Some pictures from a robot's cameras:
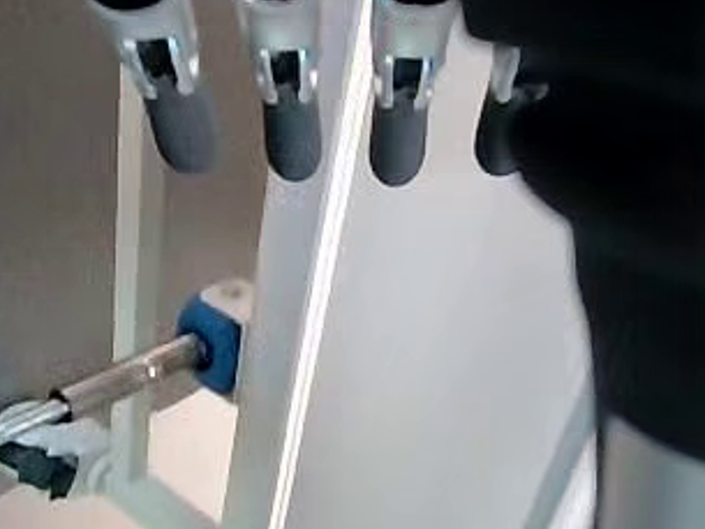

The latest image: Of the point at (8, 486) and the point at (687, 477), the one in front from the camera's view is the point at (687, 477).
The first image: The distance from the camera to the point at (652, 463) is 2.5 inches.
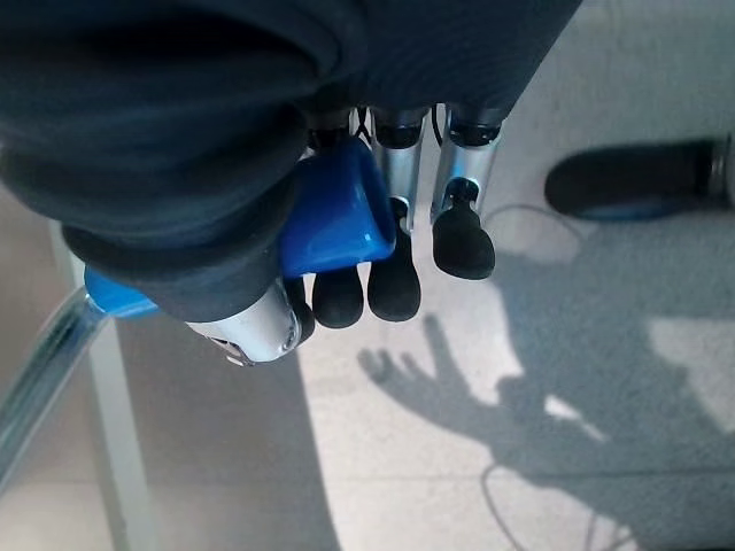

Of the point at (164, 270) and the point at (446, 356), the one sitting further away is the point at (446, 356).
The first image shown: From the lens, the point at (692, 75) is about 2.0 inches away.
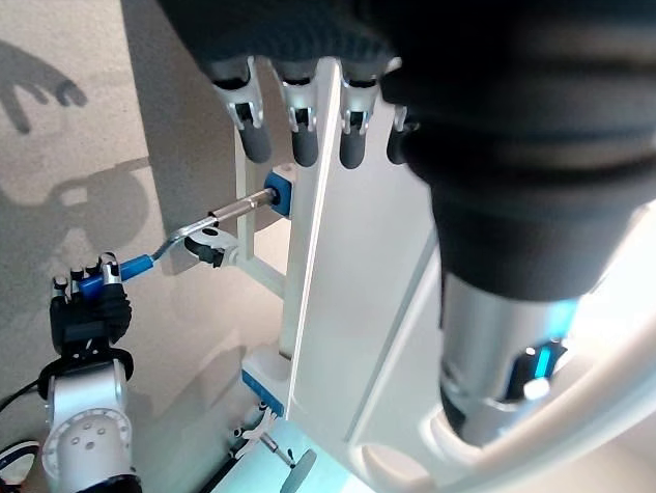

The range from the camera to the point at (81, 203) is 23.1 inches.
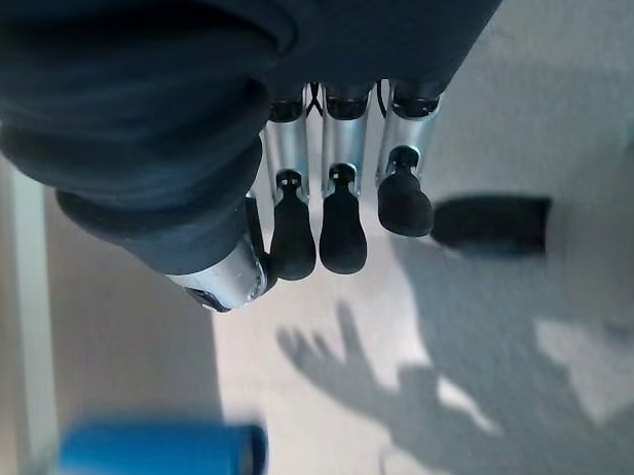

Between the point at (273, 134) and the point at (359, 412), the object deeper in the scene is the point at (359, 412).
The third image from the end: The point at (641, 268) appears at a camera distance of 14.4 inches.
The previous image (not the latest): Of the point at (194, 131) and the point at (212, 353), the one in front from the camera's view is the point at (194, 131).
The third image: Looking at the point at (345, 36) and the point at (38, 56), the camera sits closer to the point at (345, 36).
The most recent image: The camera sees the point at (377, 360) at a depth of 17.1 inches.
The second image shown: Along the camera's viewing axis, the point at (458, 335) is 15.5 inches out.
